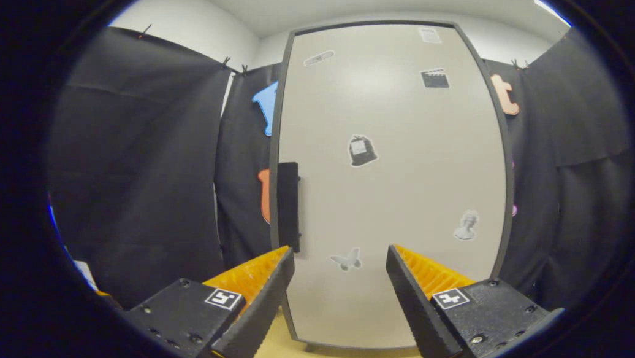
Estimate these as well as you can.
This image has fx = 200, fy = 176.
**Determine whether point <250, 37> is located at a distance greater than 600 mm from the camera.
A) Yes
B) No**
A

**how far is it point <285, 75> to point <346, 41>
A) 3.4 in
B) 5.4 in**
B

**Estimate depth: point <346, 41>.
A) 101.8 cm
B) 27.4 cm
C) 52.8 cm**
B

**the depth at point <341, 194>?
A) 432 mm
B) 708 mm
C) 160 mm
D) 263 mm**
D

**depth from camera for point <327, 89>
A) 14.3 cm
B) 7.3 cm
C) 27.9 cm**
C

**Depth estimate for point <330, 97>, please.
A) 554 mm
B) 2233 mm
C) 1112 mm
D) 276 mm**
D

